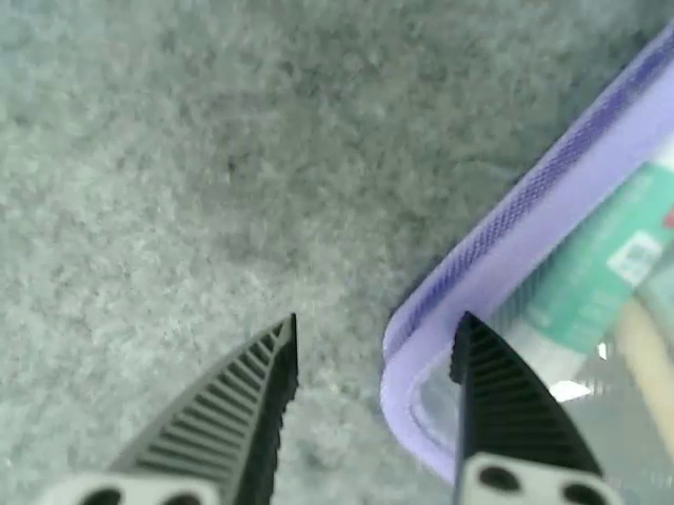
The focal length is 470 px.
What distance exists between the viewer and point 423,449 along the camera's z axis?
0.145m

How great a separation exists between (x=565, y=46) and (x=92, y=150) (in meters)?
0.125

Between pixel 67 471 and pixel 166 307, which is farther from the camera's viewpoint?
pixel 67 471

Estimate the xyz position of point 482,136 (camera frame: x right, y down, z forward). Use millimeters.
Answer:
(38, -30, 124)

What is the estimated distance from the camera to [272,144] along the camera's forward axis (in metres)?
0.128

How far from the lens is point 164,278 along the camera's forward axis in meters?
0.141

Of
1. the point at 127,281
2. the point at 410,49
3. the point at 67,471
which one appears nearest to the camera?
the point at 410,49

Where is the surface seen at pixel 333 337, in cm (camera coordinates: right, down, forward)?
(0.0, 2.6, 14.4)

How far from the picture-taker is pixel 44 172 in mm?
133

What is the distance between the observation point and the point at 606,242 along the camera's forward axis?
0.368ft

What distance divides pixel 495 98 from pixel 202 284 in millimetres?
96

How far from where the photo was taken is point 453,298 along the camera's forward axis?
12.4 centimetres

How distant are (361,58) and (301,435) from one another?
0.378 ft

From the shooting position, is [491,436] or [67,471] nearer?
[491,436]

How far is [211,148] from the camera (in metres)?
0.129

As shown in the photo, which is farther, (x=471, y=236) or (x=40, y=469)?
(x=40, y=469)

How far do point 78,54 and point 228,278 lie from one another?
0.231ft

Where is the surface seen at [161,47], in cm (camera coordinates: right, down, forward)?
(-4.4, -5.2, 12.2)

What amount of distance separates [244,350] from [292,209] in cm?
4.3

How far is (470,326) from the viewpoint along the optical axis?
119 millimetres

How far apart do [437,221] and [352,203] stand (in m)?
0.024

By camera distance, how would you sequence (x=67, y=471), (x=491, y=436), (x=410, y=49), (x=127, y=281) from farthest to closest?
(x=67, y=471)
(x=127, y=281)
(x=410, y=49)
(x=491, y=436)

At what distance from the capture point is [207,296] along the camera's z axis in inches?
5.59
